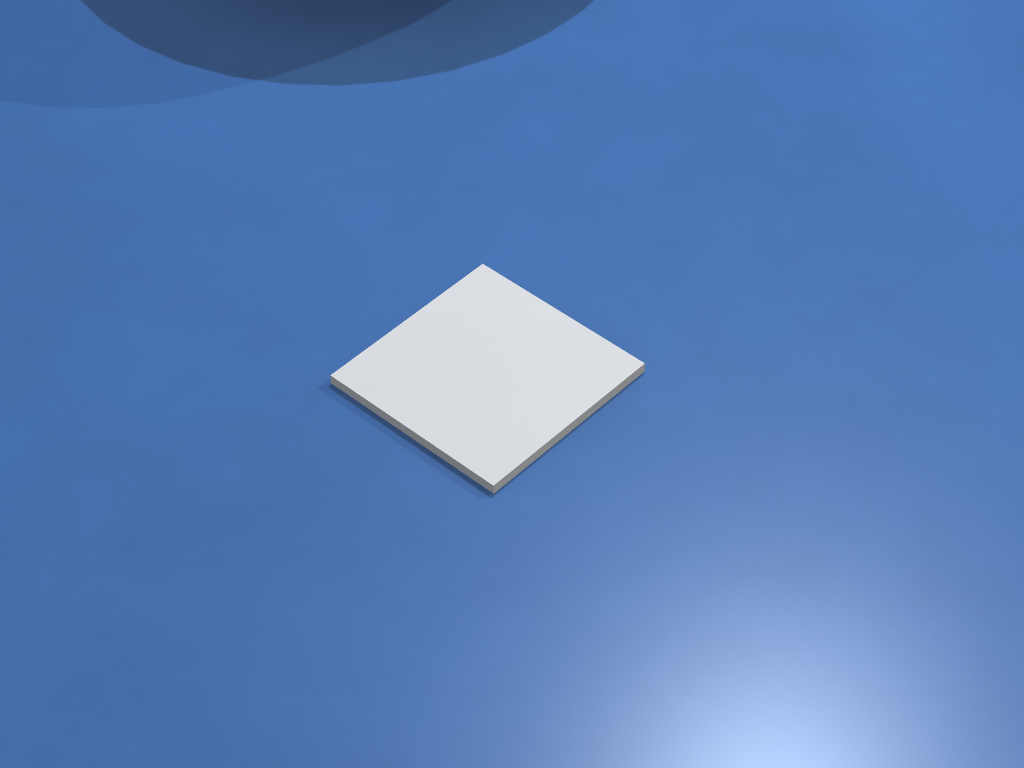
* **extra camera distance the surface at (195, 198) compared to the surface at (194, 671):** 5 inches
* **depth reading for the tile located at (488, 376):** 24 inches
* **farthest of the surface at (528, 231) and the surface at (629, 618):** The surface at (528, 231)
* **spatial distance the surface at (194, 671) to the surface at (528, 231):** 7 inches
